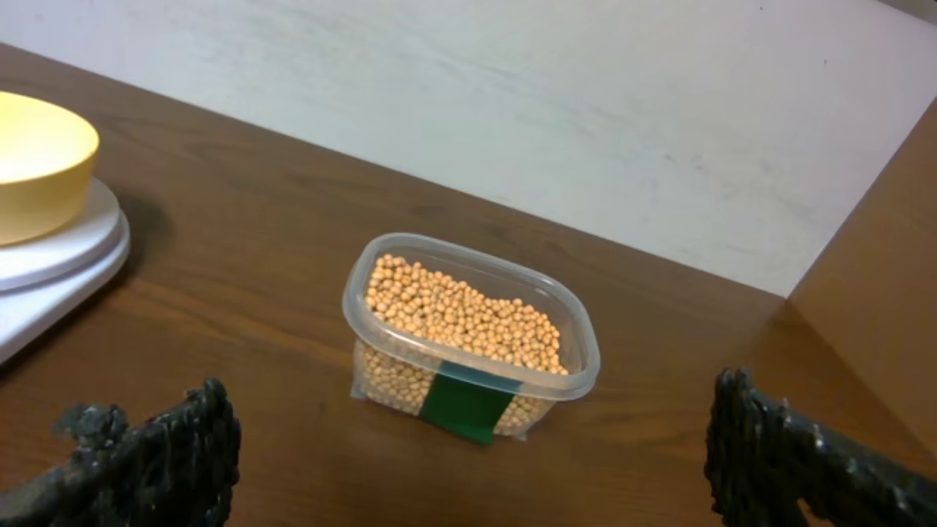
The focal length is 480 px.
> For pointing straight at the pale-yellow bowl at (47,136), is the needed shift up or down in the camera frame?
Up.
> Along the gripper's pointing direction, would the scale at (56,268) lie beyond a 7.2 centimetres advance? (yes/no)
Yes.
> Would the gripper still be short of the pale-yellow bowl at (47,136) after advancing 52 centimetres in the direction it points? (yes/no)
No.
> State whether the scale at (56,268) appears left or right of the gripper.
Left.
> If you want to line up with the pale-yellow bowl at (47,136), is it a left or a right move?
Left.
